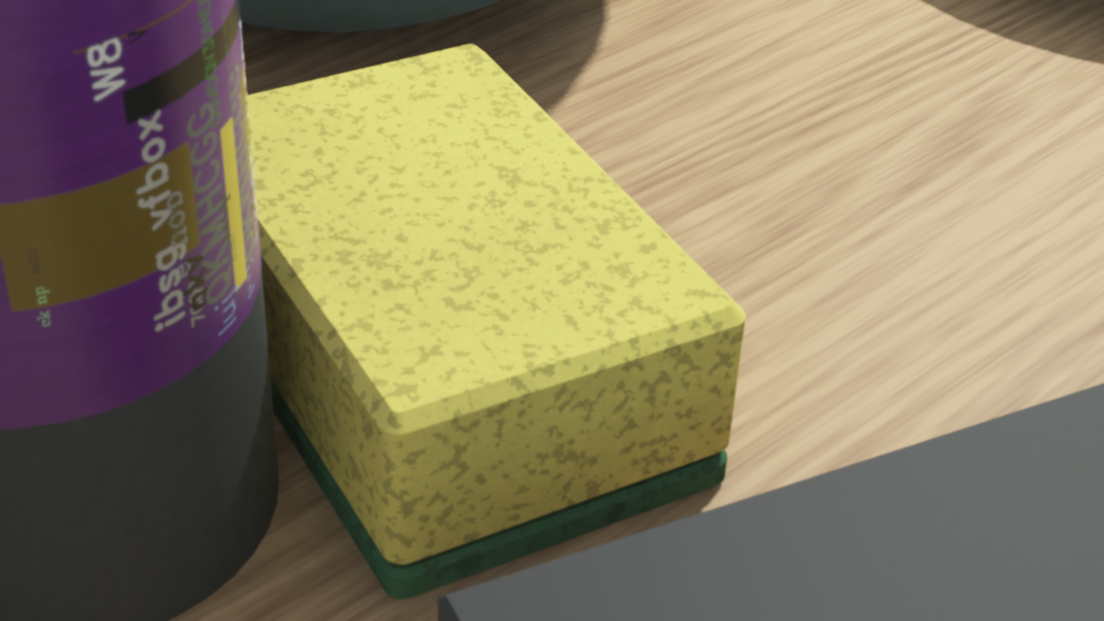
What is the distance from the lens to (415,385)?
8.97 inches

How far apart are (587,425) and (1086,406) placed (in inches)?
2.74

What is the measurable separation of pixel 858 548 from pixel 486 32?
18.6 cm

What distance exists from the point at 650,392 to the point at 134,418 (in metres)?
0.071

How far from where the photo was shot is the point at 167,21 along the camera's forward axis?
0.191m

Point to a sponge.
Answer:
(476, 321)

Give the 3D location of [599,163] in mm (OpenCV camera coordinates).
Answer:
(9, -28, 334)

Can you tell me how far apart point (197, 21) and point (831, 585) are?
3.99 inches

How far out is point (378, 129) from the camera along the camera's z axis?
27.7 cm

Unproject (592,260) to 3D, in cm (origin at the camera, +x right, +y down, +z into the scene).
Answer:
(0.6, -0.7, 25.1)

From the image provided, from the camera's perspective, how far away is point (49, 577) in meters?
0.225

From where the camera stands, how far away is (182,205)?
205 mm

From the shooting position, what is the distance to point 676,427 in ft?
0.819

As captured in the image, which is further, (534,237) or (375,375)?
(534,237)

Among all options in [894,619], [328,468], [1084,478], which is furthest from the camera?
[328,468]

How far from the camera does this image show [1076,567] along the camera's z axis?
218mm

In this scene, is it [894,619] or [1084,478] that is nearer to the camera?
[894,619]

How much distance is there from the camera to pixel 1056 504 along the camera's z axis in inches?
8.91
